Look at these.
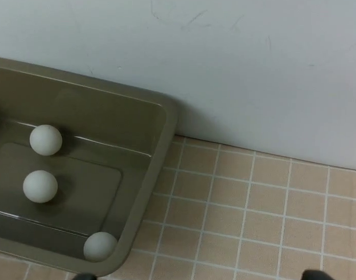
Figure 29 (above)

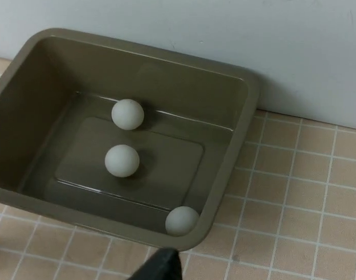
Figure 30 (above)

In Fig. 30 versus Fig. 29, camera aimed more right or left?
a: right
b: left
b

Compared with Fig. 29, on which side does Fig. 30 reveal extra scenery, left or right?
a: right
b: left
b

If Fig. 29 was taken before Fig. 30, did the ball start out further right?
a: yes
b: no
b

